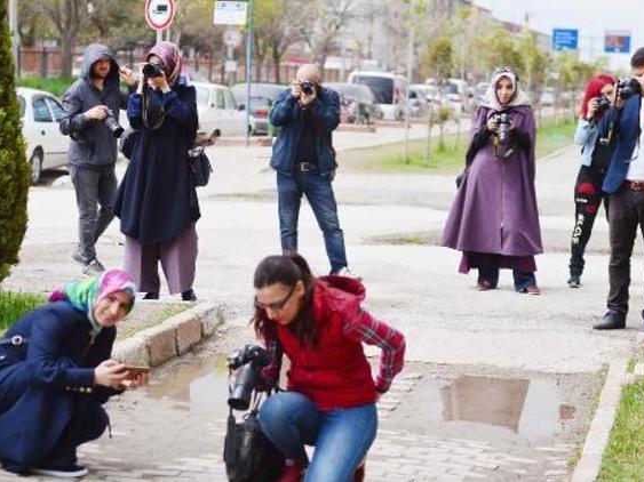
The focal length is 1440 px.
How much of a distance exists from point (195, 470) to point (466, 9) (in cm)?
3858

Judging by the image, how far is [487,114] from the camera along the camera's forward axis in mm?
11388

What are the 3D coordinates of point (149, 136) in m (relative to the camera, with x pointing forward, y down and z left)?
(9.98, -0.73, 1.20)

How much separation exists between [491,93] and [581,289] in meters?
1.89

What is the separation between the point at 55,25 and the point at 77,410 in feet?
195

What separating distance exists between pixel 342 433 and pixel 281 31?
6825 centimetres

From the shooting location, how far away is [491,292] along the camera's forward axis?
11552 millimetres

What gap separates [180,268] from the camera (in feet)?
32.9

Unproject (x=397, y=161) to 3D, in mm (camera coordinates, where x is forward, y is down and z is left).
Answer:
(30334, -1680, -1595)

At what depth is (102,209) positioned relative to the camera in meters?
11.8

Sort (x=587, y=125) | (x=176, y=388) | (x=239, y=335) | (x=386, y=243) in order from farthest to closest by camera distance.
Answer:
(x=386, y=243) > (x=587, y=125) > (x=239, y=335) > (x=176, y=388)

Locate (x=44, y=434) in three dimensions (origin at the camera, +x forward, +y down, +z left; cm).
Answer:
(577, 78, 112)

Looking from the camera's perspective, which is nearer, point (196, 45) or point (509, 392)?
point (509, 392)

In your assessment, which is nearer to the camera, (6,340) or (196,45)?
(6,340)

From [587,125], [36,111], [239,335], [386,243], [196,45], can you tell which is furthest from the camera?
[196,45]

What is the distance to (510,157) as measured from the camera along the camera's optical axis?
1138 centimetres

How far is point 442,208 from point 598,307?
29.1ft

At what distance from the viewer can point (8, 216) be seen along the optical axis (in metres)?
8.54

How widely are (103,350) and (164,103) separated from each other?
13.1 feet

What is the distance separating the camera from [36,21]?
6408 centimetres

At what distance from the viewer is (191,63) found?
7654 cm

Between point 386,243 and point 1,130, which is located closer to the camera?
point 1,130

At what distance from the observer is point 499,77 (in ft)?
36.8
